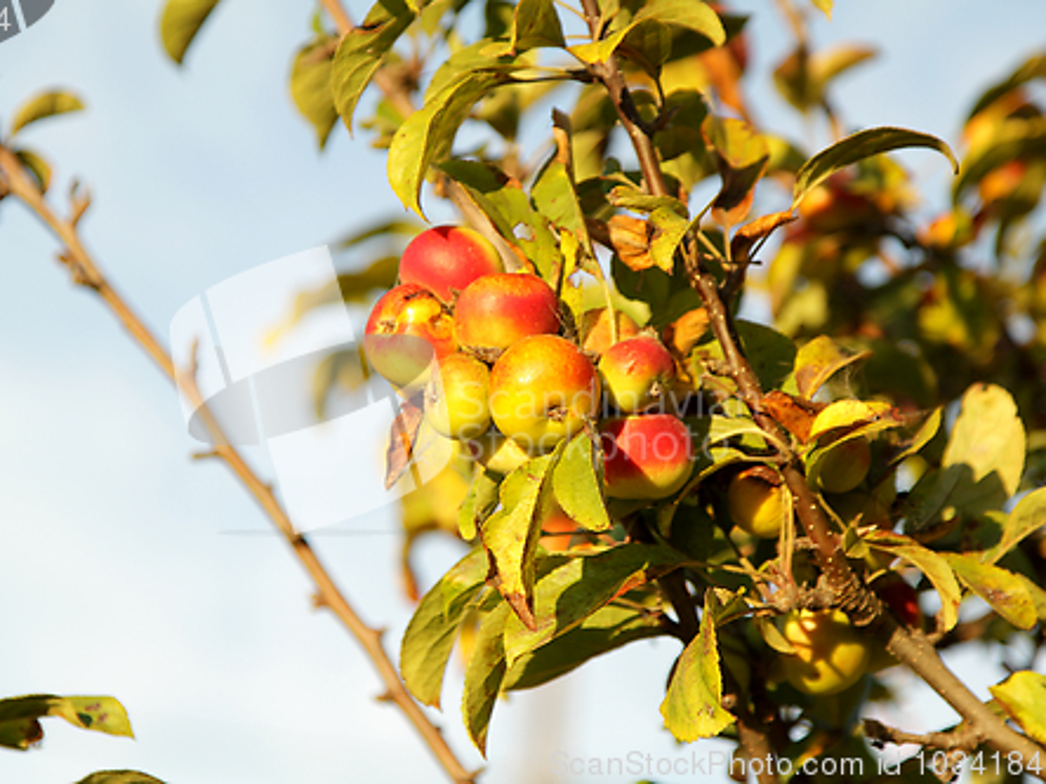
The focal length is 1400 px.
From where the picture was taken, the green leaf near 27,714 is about 22.8 inches away.
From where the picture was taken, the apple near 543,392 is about 19.6 inches away.
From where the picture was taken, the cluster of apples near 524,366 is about 19.7 inches away.
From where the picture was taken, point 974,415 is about 25.3 inches away.
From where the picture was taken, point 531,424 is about 20.0 inches away.
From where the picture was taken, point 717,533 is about 23.2 inches away.
